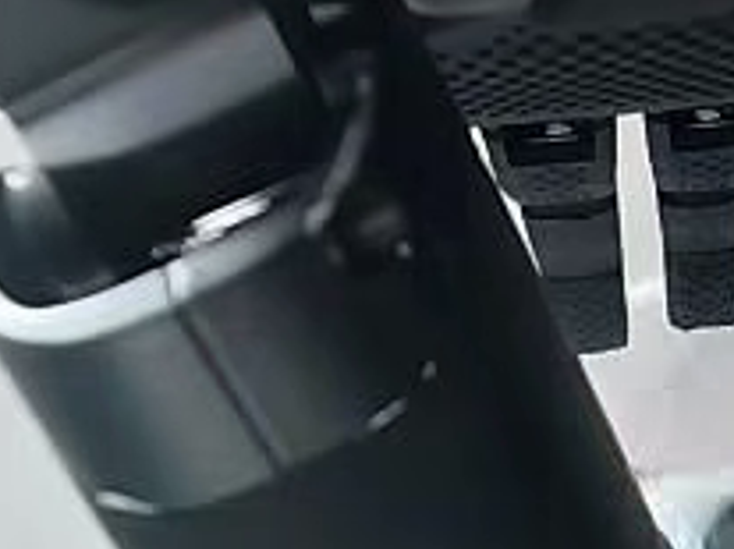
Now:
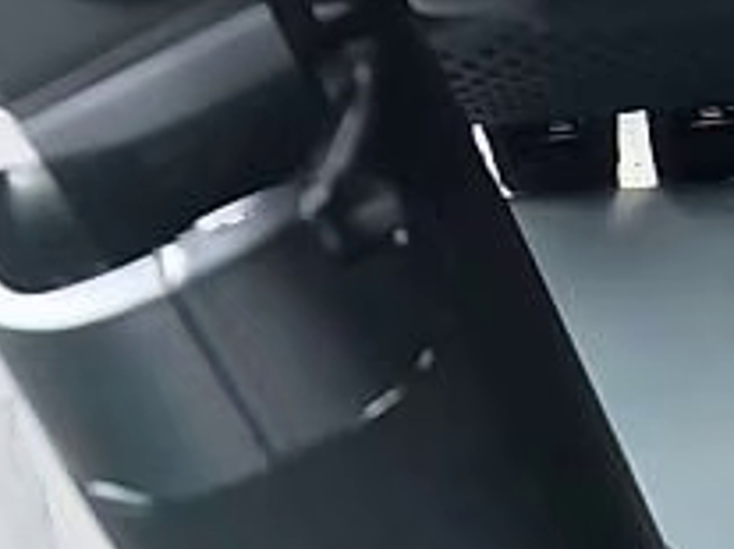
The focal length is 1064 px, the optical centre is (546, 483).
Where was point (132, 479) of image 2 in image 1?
on the gripper
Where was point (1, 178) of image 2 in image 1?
on the gripper
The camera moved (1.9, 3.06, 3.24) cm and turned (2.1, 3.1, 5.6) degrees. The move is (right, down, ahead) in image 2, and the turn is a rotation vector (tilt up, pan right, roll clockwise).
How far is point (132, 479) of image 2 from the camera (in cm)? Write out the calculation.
Match in image 1: it moves with the camera, so can't triangulate
Estimated depth ≈ 6.0 cm
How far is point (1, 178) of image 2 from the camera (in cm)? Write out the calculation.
Match in image 1: it moves with the camera, so can't triangulate
Estimated depth ≈ 6.0 cm
